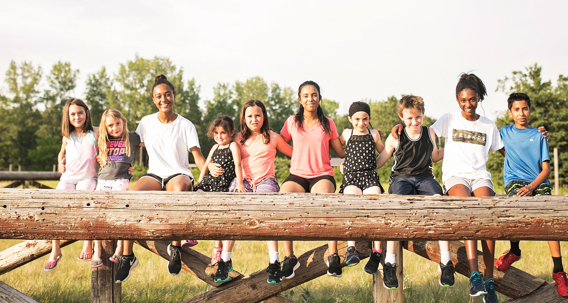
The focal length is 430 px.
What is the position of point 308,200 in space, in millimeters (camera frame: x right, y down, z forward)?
(180, 349, 3103)

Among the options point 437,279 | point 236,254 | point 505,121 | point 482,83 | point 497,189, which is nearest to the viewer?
point 482,83

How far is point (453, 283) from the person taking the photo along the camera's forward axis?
360cm

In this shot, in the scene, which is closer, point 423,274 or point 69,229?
point 69,229

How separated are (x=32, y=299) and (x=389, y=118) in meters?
50.5

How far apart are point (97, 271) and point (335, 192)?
2.51 meters

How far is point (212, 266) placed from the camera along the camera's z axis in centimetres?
433

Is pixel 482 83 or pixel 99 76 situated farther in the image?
pixel 99 76

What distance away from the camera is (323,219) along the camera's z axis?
121 inches

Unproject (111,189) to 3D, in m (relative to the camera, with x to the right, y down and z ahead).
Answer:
(-1.69, 0.37, 4.39)

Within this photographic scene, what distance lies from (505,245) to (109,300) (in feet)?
26.6

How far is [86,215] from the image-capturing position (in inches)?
124

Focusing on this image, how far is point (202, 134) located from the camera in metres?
48.5

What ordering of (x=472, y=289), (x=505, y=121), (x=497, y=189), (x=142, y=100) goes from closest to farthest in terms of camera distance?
(x=472, y=289) → (x=497, y=189) → (x=505, y=121) → (x=142, y=100)

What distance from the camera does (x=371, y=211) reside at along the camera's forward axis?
121 inches

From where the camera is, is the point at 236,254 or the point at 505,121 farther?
the point at 505,121

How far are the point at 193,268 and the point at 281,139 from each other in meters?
1.57

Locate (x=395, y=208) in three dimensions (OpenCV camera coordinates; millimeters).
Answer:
(800, 409, 3072)

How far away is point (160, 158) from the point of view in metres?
4.61

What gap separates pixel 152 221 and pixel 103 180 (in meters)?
1.70

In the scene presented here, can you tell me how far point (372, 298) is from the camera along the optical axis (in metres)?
5.29

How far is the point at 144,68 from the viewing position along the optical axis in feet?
164

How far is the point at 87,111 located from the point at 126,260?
68.8 inches
